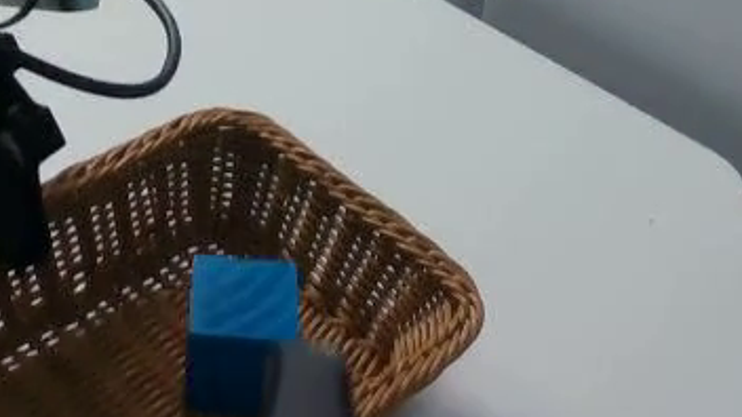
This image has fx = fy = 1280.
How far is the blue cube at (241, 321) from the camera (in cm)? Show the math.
Physical size ≈ 7.1 cm
Edge pixels: (236, 414), (246, 259)
Size in pixels = √((246 - 236)² + (414 - 259)²) = 155 px
Distance from the camera = focal length × physical size / size in pixels = 1280 × 7.1 / 155 = 58.6 cm
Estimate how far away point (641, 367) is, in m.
0.656
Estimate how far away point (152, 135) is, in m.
0.676
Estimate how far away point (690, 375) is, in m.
0.651
